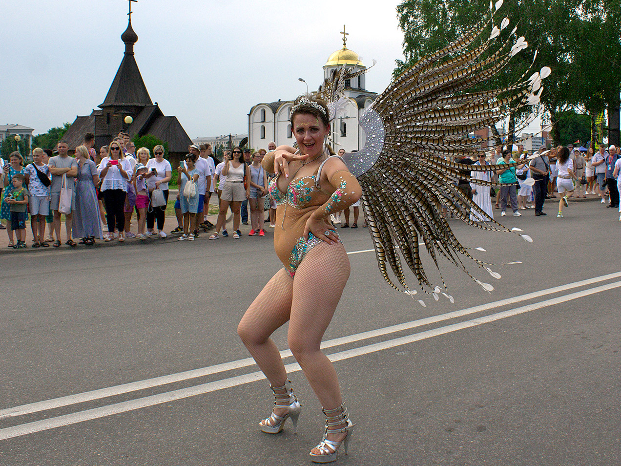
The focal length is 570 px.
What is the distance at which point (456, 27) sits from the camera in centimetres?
3531

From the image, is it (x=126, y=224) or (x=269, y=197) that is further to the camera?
(x=126, y=224)

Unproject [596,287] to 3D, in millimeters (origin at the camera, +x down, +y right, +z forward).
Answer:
(598, 3112, 6226)

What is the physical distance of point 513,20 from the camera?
106 feet

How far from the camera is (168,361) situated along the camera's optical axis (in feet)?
13.5

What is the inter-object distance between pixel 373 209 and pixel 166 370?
191 cm

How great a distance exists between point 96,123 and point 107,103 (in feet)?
8.63

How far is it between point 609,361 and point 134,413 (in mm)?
3193

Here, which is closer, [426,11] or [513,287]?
[513,287]

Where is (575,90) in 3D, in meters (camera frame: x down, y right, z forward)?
(-8.19, 15.24, 32.87)

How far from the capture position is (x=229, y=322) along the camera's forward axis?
16.7ft

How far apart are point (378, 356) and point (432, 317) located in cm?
119

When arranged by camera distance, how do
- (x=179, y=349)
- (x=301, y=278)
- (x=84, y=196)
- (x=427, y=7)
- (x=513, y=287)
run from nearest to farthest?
(x=301, y=278), (x=179, y=349), (x=513, y=287), (x=84, y=196), (x=427, y=7)

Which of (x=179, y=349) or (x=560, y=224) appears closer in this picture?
(x=179, y=349)

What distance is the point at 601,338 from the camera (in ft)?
14.7

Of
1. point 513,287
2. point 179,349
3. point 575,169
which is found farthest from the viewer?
point 575,169

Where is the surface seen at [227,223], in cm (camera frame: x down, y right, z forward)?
(-23, -212, 1474)

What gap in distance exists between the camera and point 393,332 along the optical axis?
184 inches

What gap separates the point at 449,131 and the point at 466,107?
0.16 m

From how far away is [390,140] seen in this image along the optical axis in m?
2.99

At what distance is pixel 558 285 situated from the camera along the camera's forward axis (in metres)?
6.40

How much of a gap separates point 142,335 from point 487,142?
3154mm

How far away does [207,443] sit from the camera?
2935 millimetres
